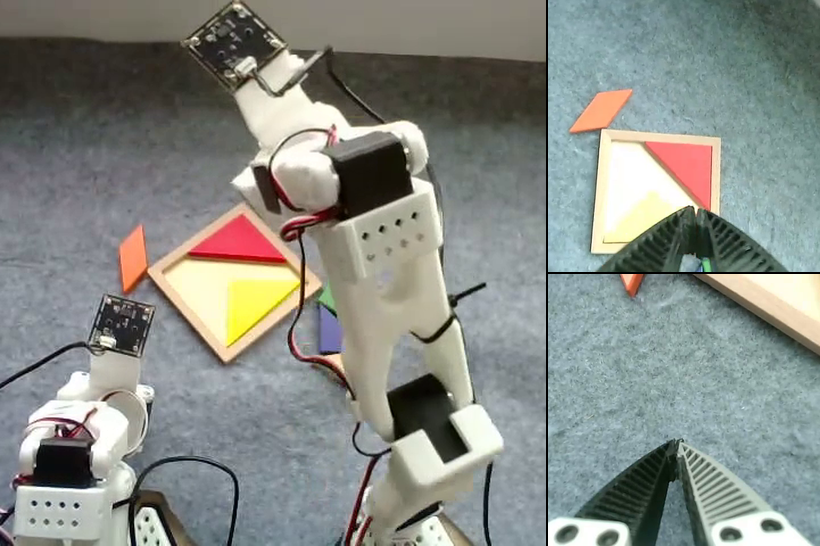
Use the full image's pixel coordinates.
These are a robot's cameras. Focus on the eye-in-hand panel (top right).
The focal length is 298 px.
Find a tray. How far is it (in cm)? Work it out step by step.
Pixel: (597, 192)
Edges: (596, 191), (719, 200)
Span in pixels = √((719 − 596)² + (200 − 191)²) = 123 px
Physical span ≈ 12.2 cm
Depth = focal length × physical span ÷ span in pixels = 298 × 12.2 ÷ 123 = 29.6 cm
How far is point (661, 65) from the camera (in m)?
0.33
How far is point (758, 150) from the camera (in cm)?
33.5
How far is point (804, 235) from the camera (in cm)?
32.8
